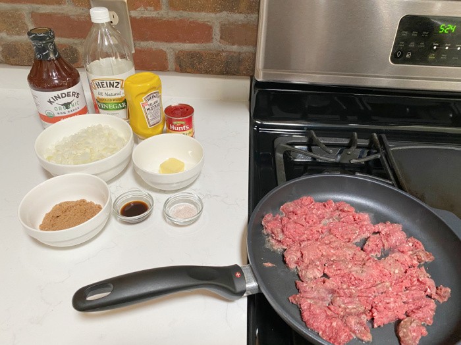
(1) Give the depth of the clear plastic bottle at pixel (107,65) relative to the camera. Answer in cm.
Solution: 91.3 centimeters
(2) How much does the bowl of chopped onion at pixel (85,145) measure along its longest side? Answer in cm.
Solution: 17.0 centimeters
(3) Bigger object, the chopped onion at pixel (86,146) or the white ceramic bowl at pixel (73,128)? answer pls
Solution: the white ceramic bowl
(4) Would you say the bowl of brown sugar at pixel (66,209) is wider than 7 centimeters? (yes/no)
Solution: yes
(5) Camera distance of the white ceramic bowl at pixel (73,128)? Answer in cm.
Solution: 89.0 centimeters
